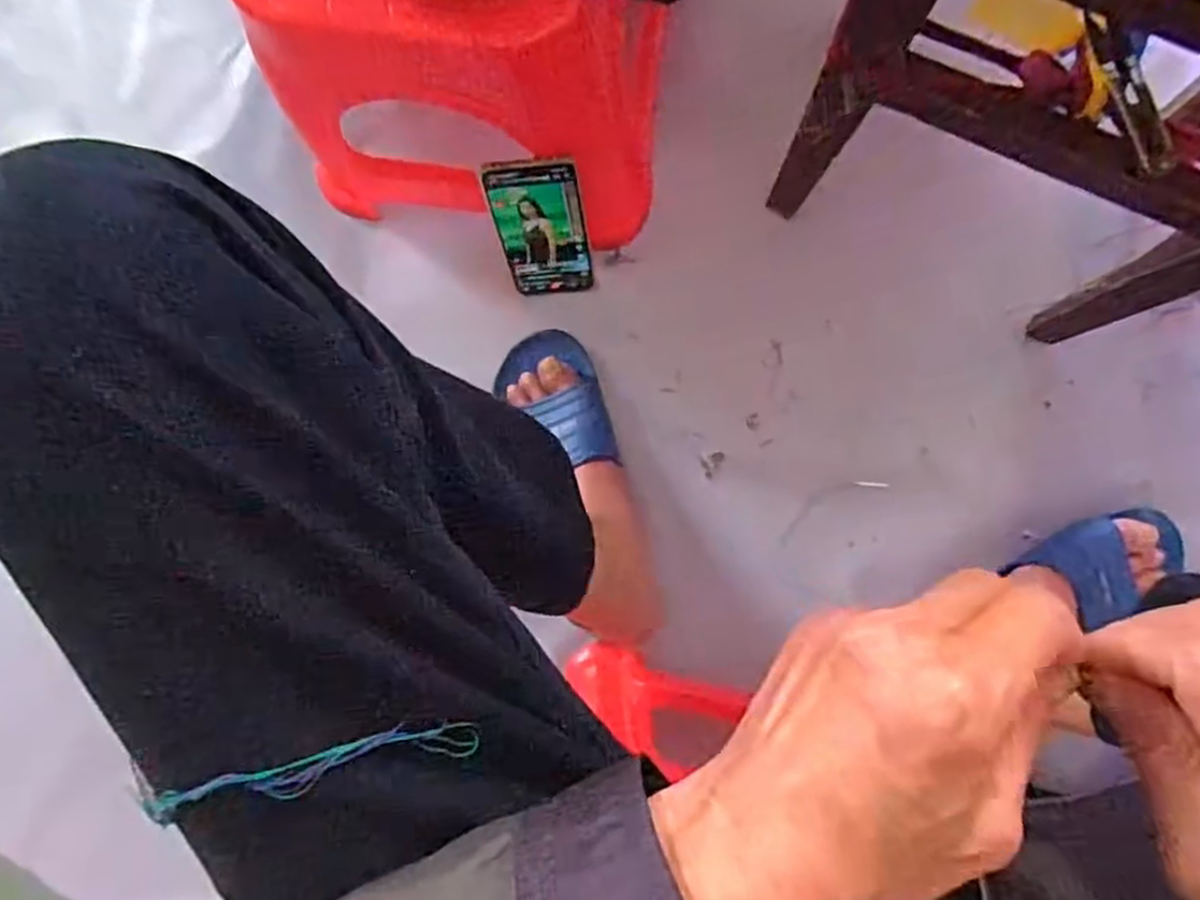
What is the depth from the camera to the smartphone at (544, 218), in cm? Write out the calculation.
Edges: (524, 159), (550, 294)
Actual span parallel to the image plane ≈ 11.6 cm
Apparent span = √((550 − 524)² + (294 − 159)²) = 137 px
Focal length ≈ 770 px
Distance = focal length × actual span / apparent span = 770 × 11.6 / 137 = 65.2 cm
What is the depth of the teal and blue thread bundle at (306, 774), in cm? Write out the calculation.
Edges: (139, 798), (480, 746)
Actual span parallel to the image plane ≈ 12.1 cm
Apparent span = √((480 − 139)² + (798 − 746)²) = 345 px
Distance = focal length × actual span / apparent span = 770 × 12.1 / 345 = 27.0 cm
